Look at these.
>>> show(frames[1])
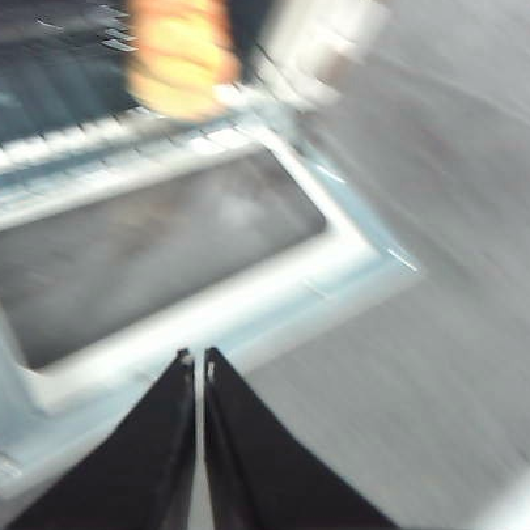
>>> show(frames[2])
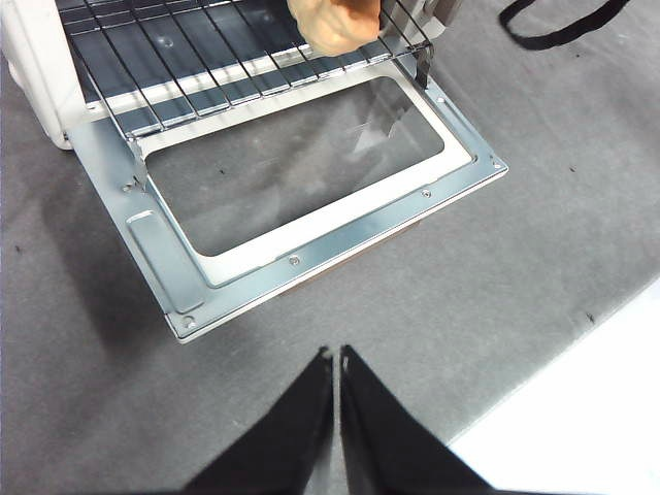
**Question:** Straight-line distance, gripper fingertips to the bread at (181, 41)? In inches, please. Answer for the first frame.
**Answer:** About 10.2 inches from the bread at (181, 41).

